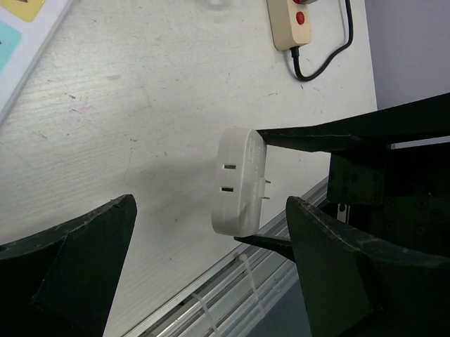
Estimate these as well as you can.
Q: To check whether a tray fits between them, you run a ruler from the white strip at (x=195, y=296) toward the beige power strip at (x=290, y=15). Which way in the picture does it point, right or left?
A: right
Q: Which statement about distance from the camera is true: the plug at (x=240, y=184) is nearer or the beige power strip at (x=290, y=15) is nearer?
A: the plug is nearer
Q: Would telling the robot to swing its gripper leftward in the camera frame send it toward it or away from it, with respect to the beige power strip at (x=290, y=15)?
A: away from it
